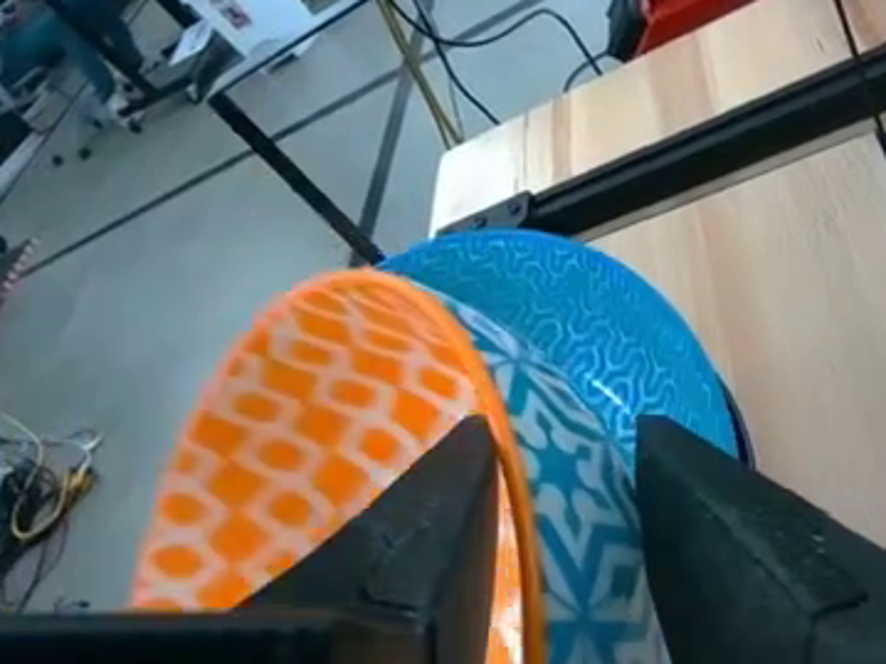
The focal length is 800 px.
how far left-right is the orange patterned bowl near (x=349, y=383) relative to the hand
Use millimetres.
40 mm to the left

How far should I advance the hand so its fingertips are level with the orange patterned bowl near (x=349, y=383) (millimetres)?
~50 mm

